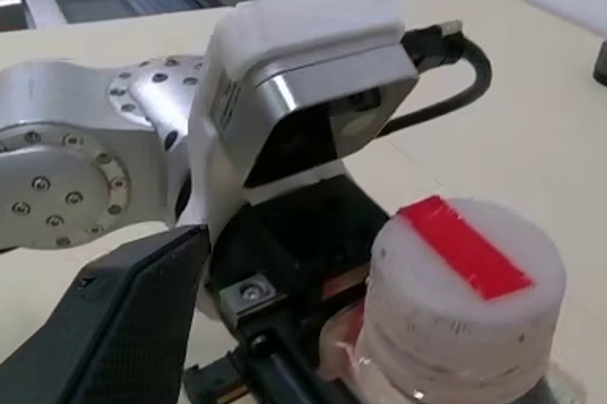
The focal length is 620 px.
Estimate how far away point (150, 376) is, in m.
0.076
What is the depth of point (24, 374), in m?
0.062
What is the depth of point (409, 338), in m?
0.128
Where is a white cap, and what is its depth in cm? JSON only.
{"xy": [461, 351], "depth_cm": 12.3}
